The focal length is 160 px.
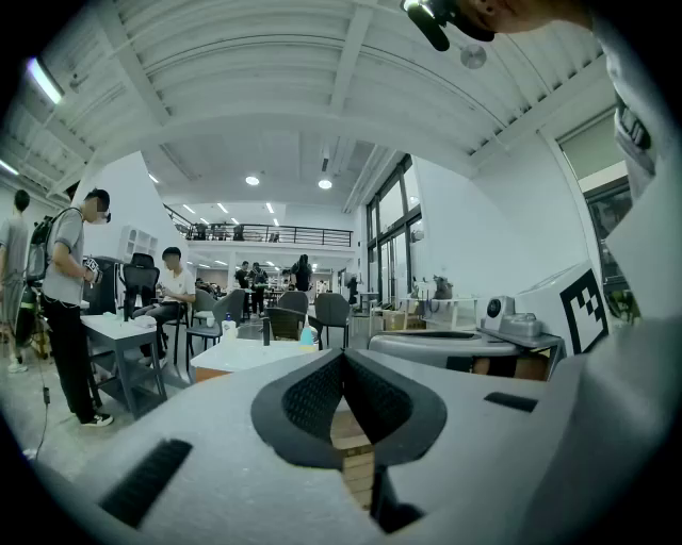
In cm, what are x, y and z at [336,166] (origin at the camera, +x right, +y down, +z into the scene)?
(-16.3, -362.1, 501.9)

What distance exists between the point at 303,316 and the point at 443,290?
1436mm

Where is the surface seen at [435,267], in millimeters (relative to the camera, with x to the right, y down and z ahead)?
(1634, -55, 2563)

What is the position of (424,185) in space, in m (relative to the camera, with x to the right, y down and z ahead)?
(1.658, -1.692, 2.773)

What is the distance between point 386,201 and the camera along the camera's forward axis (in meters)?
4.936

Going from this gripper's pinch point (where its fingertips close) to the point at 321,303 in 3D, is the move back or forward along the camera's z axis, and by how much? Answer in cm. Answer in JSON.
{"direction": "forward", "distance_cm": 180.4}

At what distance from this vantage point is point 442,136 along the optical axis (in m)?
1.368

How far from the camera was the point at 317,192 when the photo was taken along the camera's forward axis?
6211 mm

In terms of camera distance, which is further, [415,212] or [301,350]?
[415,212]

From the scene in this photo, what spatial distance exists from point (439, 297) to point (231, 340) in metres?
1.886

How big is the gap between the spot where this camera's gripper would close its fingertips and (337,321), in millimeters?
1891

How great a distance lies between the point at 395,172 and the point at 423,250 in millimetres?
2778

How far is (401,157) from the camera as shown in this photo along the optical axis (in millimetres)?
3830

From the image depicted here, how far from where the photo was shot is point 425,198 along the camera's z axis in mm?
2769

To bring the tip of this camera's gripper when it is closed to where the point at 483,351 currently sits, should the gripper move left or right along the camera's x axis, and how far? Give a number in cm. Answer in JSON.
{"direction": "right", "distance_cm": 7.6}

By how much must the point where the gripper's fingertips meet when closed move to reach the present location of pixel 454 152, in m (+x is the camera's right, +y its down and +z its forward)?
(1.374, -1.496, 1.349)

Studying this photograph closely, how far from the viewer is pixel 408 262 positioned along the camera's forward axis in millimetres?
3711

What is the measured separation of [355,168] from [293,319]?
5.686 meters

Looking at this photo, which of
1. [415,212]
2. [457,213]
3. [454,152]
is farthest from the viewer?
[415,212]

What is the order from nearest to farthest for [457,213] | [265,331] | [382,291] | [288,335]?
[265,331] → [288,335] → [457,213] → [382,291]

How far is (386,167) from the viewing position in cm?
418.3

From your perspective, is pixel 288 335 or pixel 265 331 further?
pixel 288 335

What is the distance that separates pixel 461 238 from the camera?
79.88 inches

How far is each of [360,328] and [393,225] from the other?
9.705 ft

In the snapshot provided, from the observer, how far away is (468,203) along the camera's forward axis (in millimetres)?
1876

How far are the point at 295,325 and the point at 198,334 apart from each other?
33.91 inches

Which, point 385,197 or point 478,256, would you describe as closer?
point 478,256
